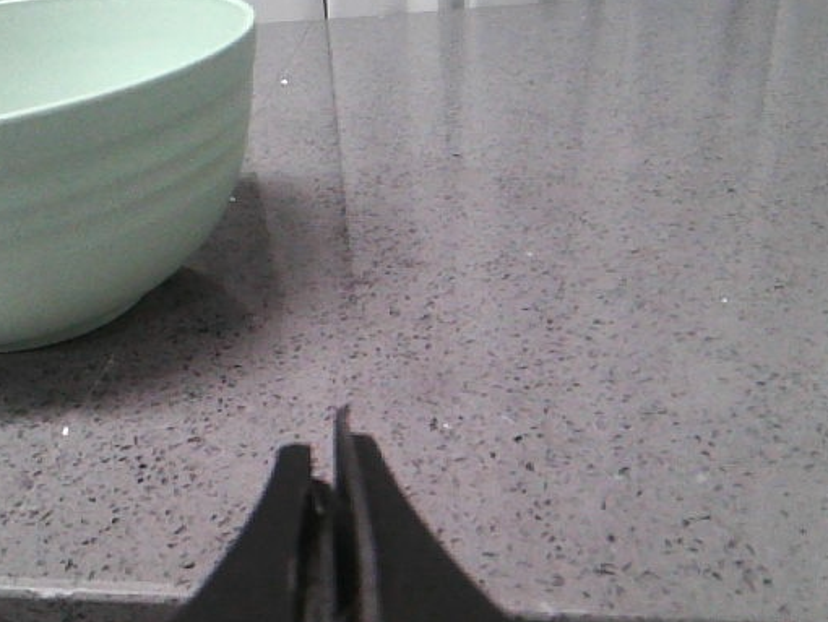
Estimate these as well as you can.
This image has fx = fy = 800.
* **alignment offset from the gripper's centerline to the bowl near (13, 174):** Left: 3 inches, up: 1 inch.
* **fingertip plane to the bowl near (13, 174):** 4 inches.
